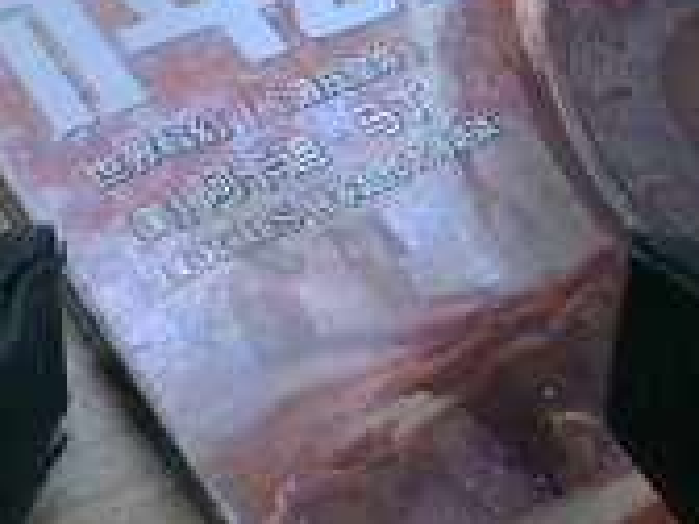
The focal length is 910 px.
Using depth, how far is point x=305, y=289 from point x=601, y=143 in cm? Leave out the unit.
=> 6.1
What's the camera's distance to point x=434, y=289 in cm? Leave out the unit.
=> 12.0
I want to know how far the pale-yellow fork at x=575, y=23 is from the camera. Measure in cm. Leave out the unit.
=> not visible
What distance is there between point x=351, y=451 and the glossy red science-fiction magazine at x=451, y=155 in cm? Leave out the unit.
=> 5.0
